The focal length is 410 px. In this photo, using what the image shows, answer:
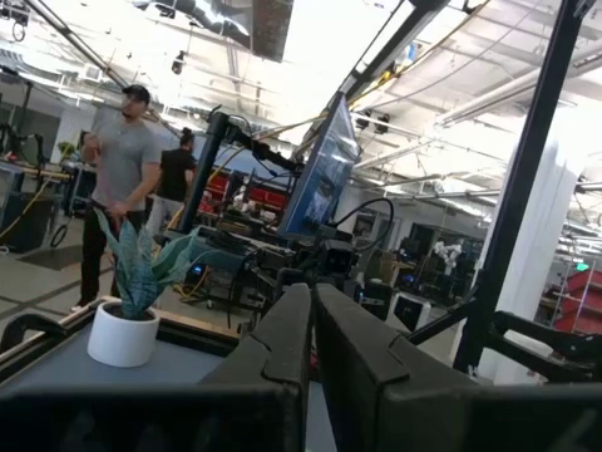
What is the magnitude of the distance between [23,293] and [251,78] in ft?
11.396

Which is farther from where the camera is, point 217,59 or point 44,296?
point 217,59

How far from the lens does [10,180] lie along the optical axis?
3873 mm

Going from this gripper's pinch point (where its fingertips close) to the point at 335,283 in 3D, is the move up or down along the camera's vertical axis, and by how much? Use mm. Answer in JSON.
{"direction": "down", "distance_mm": 72}

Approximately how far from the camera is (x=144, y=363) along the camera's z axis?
0.611 m

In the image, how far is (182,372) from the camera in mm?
628

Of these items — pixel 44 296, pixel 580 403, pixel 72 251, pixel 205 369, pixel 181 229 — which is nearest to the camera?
pixel 580 403

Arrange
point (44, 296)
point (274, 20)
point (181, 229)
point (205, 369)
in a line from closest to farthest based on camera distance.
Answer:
point (205, 369) → point (181, 229) → point (44, 296) → point (274, 20)

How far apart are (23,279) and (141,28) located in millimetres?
3181

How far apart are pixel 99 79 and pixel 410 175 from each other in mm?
4149

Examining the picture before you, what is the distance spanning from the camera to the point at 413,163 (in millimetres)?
5241

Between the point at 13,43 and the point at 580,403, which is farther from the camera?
the point at 13,43

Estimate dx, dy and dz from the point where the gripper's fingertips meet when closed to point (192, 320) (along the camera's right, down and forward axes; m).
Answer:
(-0.236, 0.182, 0.742)

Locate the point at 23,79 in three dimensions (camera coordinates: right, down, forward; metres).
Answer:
(-3.444, -1.812, 4.795)

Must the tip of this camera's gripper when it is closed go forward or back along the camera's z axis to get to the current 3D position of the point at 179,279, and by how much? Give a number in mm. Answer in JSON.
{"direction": "forward", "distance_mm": 523}

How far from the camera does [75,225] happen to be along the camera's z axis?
5.289m

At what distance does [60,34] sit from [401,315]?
5121 millimetres

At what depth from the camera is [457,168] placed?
5.081 metres

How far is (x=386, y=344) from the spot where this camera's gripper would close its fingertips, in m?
0.039

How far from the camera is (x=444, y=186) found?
17.093 feet

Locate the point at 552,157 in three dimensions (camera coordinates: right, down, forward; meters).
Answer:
(2.095, -0.571, 3.514)

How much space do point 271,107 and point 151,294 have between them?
4873 mm

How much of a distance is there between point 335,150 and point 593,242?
5264 mm

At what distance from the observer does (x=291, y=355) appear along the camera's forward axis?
66 millimetres

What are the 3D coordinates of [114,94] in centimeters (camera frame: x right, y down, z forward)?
(-243.1, -170.8, 514.2)

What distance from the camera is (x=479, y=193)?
16.699 ft

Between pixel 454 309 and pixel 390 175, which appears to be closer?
pixel 454 309
